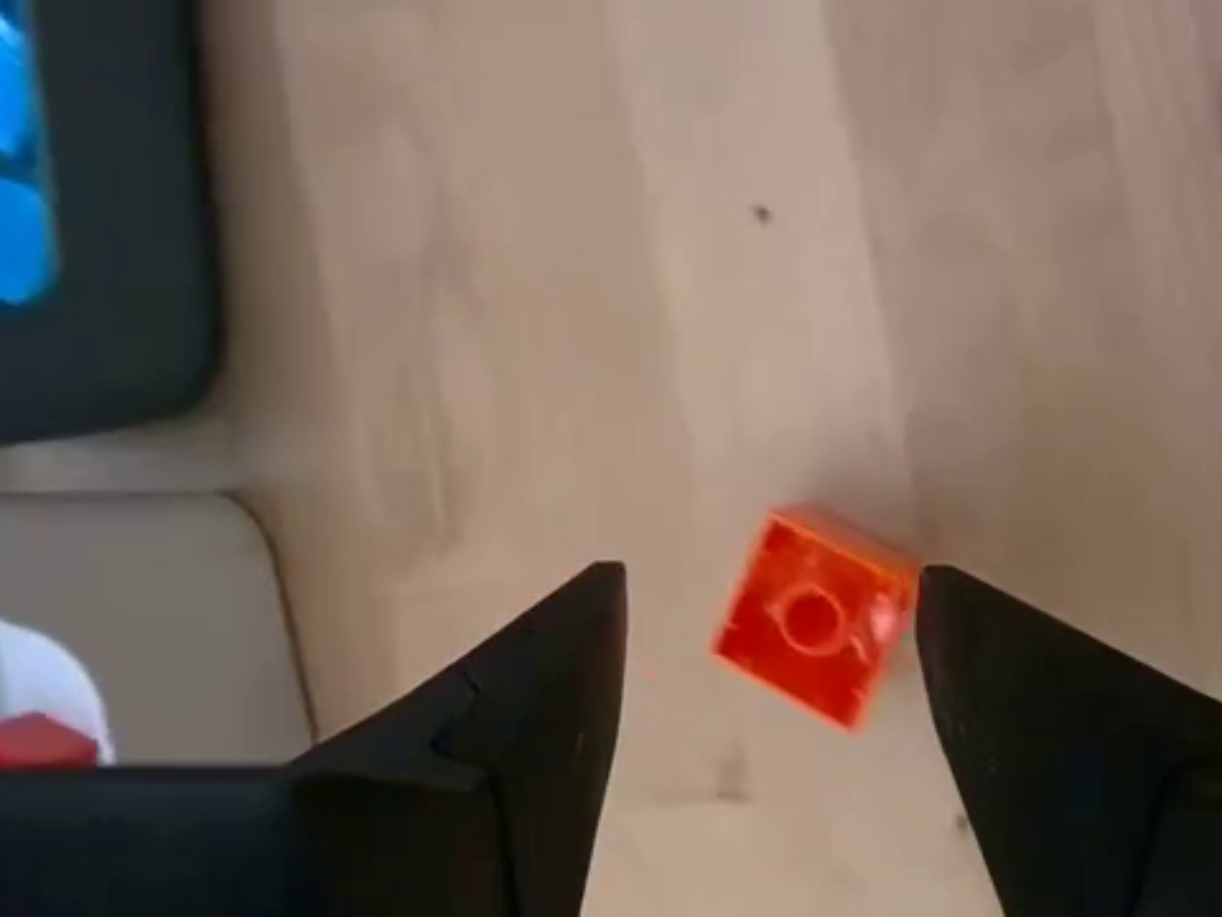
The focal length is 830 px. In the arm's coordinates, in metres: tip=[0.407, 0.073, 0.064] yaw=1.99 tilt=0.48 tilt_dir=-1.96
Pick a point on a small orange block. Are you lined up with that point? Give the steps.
Small orange block: pixel (813, 615)
Where the gripper would land: (845, 567)
Gap right in the picture ≈ -0.006 m
Gap up in the picture ≈ -0.009 m
Picture right, in the arm's axes = (cos(yaw), sin(yaw)) = (cos(1.99), sin(1.99)) = (-0.407, 0.913)
Picture up, in the arm's axes = (-sin(yaw), cos(yaw)) = (-0.913, -0.407)
Move = gap right × picture right + gap up × picture up = -0.006 × (-0.407, 0.913) + (-0.009) × (-0.913, -0.407) = (0.011, -0.002) m
Target = tip + move = (0.407, 0.073) + (0.011, -0.002) = (0.418, 0.071) m
Length of the move = √(0.011² + (-0.002)²) = 0.011 m
Lined up (within 0.02 m)? 0.011 < 0.02, so yes
